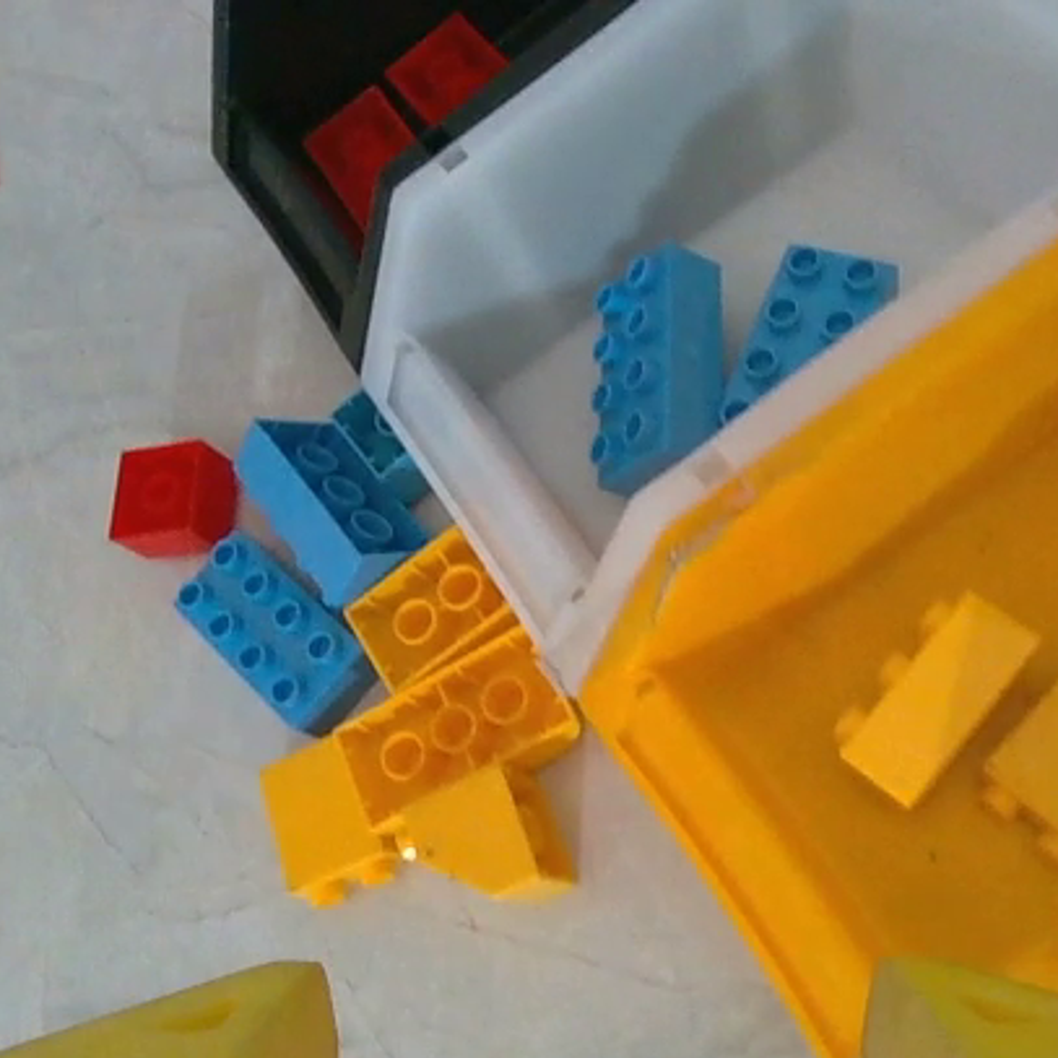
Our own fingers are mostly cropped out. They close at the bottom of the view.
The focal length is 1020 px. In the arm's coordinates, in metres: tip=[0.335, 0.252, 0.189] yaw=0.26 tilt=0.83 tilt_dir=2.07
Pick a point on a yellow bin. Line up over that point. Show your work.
Yellow bin: at (788, 976)
Where the gripper would land: (779, 998)
Offset right in the picture ~ 0.005 m
Offset up in the picture ~ 0.005 m
Picture right, in the arm's axes = (cos(yaw), sin(yaw)) = (cos(0.26), sin(0.26)) = (0.966, 0.257)
Picture up, in the arm's axes = (-sin(yaw), cos(yaw)) = (-0.257, 0.966)
Move = offset right * picture right + offset up * picture up = 0.005 * (0.966, 0.257) + 0.005 * (-0.257, 0.966) = (0.004, 0.006) m
Goal = tip + move = (0.335, 0.252) + (0.004, 0.006) = (0.339, 0.258) m
Length of the move = sqrt(0.004**2 + 0.006**2) = 0.007 m
Lined up before moving (within 0.02 m)? 0.007 < 0.02, so yes
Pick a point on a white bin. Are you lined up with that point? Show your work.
White bin: at (503, 482)
Where the gripper would land: (779, 998)
Offset right in the picture ~ -0.056 m
Offset up in the picture ~ 0.127 m
Picture right, in the arm's axes = (cos(yaw), sin(yaw)) = (cos(0.26), sin(0.26)) = (0.966, 0.257)
Picture up, in the arm's axes = (-sin(yaw), cos(yaw)) = (-0.257, 0.966)
Move = offset right * picture right + offset up * picture up = -0.056 * (0.966, 0.257) + 0.127 * (-0.257, 0.966) = (-0.087, 0.108) m
Goal = tip + move = (0.335, 0.252) + (-0.087, 0.108) = (0.248, 0.360) m
Length of the move = sqrt((-0.087)**2 + 0.108**2) = 0.139 m
Lined up (within 0.02 m)? 0.139 >= 0.02, so no
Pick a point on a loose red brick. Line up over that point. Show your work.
Loose red brick: at (170, 495)
Where the gripper would land: (779, 998)
Offset right in the picture ~ -0.179 m
Offset up in the picture ~ 0.153 m
Picture right, in the arm's axes = (cos(yaw), sin(yaw)) = (cos(0.26), sin(0.26)) = (0.966, 0.257)
Picture up, in the arm's axes = (-sin(yaw), cos(yaw)) = (-0.257, 0.966)
Move = offset right * picture right + offset up * picture up = -0.179 * (0.966, 0.257) + 0.153 * (-0.257, 0.966) = (-0.212, 0.102) m
Goal = tip + move = (0.335, 0.252) + (-0.212, 0.102) = (0.123, 0.354) m
Length of the move = sqrt((-0.212)**2 + 0.102**2) = 0.235 m
Lined up before moving (within 0.02 m)? 0.235 >= 0.02, so no
